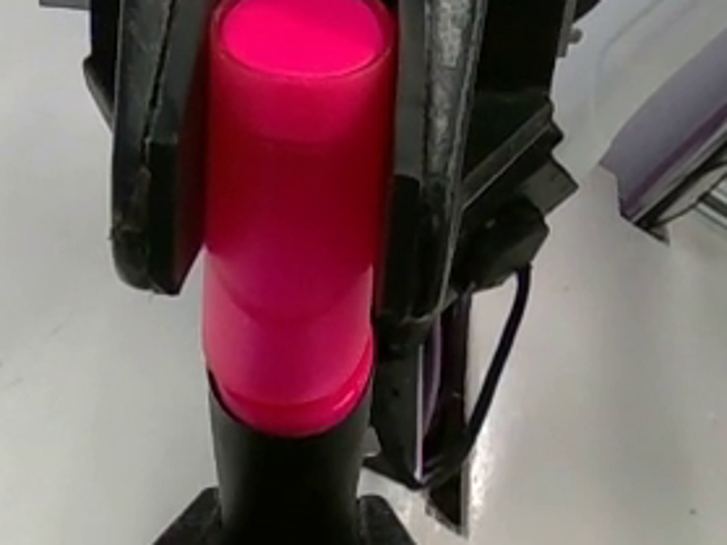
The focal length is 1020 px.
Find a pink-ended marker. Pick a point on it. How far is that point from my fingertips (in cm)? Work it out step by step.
Where the fingertips would meet: at (293, 509), depth ≈ 14.9 cm
Pink-ended marker: at (300, 108), depth ≈ 8.0 cm
Forward = object depth − fingertip depth = 8.0 − 14.9 = -6.9 cm
Right of the fingertips ≈ 0.3 cm
Down from the fingertips ≈ -3.9 cm
Straight-line distance = √(forward² + right² + down²) = √((-6.9)² + 0.3² + (-3.9)²) = 7.9 cm
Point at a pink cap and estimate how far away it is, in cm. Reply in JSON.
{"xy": [300, 45], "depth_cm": 8.2}
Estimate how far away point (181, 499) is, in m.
0.41
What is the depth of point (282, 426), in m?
0.10
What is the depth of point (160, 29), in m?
0.08
